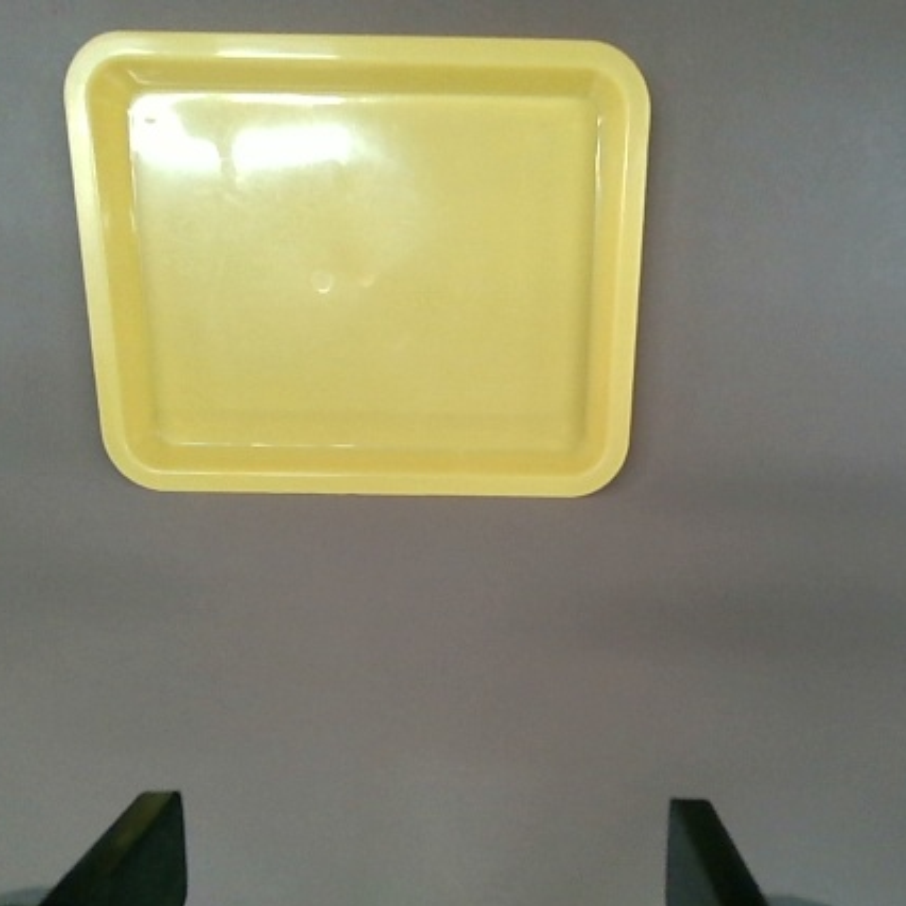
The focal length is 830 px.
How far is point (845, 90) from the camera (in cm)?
49.0
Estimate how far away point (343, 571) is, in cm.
57.3
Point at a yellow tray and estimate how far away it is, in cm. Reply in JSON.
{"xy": [362, 243], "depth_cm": 51.5}
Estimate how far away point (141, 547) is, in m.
0.569
